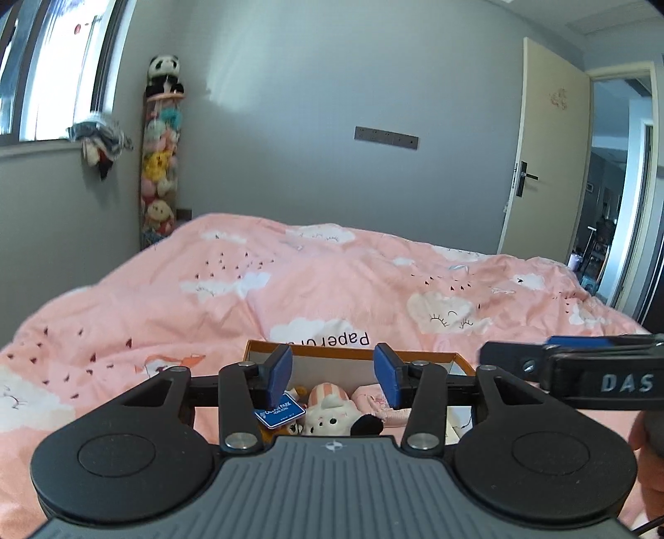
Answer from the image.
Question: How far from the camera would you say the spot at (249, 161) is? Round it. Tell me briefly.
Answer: That's 1.9 m.

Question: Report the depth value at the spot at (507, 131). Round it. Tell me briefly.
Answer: Approximately 1.7 m.

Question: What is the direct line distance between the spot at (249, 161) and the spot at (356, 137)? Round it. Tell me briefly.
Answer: It's about 0.7 m.

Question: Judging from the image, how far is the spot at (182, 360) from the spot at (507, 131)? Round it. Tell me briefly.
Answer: Somewhere around 2.3 m.

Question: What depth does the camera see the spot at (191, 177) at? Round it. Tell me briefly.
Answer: That's 1.9 m.

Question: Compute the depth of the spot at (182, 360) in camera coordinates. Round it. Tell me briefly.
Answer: 0.4 m from the camera.

